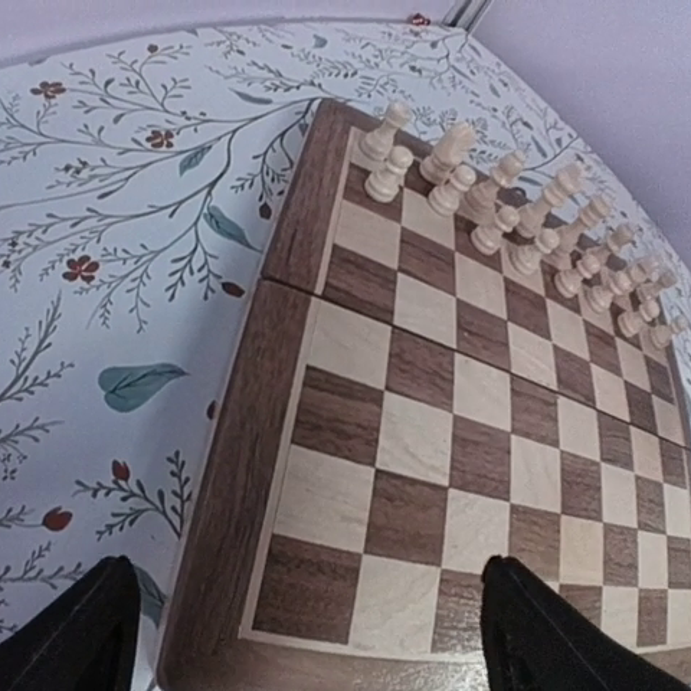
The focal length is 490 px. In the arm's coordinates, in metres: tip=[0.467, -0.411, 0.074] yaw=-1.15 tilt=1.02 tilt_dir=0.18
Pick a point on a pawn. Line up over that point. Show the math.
Pawn: at (385, 183)
Where the gripper would land: (255, 589)
Gap right in the image ≈ 0.049 m
Gap up in the image ≈ 0.172 m
Image right, in the arm's axes = (cos(yaw), sin(yaw)) = (cos(-1.15), sin(-1.15)) = (0.408, -0.913)
Image up, in the arm's axes = (-sin(yaw), cos(yaw)) = (0.913, 0.408)
Move = gap right * image right + gap up * image up = 0.049 * (0.408, -0.913) + 0.172 * (0.913, 0.408) = (0.177, 0.025) m
Target = tip + move = (0.467, -0.411) + (0.177, 0.025) = (0.644, -0.386) m
Distance to move = sqrt(0.177^2 + 0.025^2) = 0.179 m
Lined up before moving (within 0.02 m)? 0.179 >= 0.02, so no
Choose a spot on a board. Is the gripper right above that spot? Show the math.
Board: at (432, 416)
Where the gripper would land: (255, 589)
Gap right in the image ≈ 0.064 m
Gap up in the image ≈ 0.062 m
Image right, in the arm's axes = (cos(yaw), sin(yaw)) = (cos(-1.15), sin(-1.15)) = (0.408, -0.913)
Image up, in the arm's axes = (-sin(yaw), cos(yaw)) = (0.913, 0.408)
Move = gap right * image right + gap up * image up = 0.064 * (0.408, -0.913) + 0.062 * (0.913, 0.408) = (0.083, -0.033) m
Target = tip + move = (0.467, -0.411) + (0.083, -0.033) = (0.550, -0.444) m
Distance to move = sqrt(0.083^2 + (-0.033)^2) = 0.089 m
Lined up (within 0.02 m)? 0.089 >= 0.02, so no
